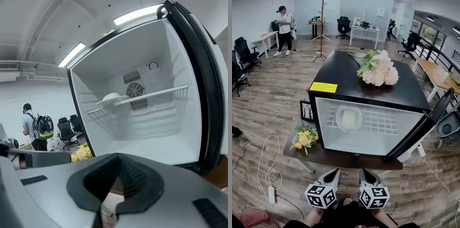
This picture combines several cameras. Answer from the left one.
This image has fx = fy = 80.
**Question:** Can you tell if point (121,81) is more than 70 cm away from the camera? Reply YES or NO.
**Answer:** NO

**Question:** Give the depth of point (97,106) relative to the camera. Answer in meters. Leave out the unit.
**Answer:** 0.390

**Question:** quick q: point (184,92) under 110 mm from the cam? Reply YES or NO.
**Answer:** NO

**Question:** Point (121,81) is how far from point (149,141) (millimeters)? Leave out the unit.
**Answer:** 340

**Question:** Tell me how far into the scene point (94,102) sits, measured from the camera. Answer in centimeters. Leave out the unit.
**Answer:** 37.9

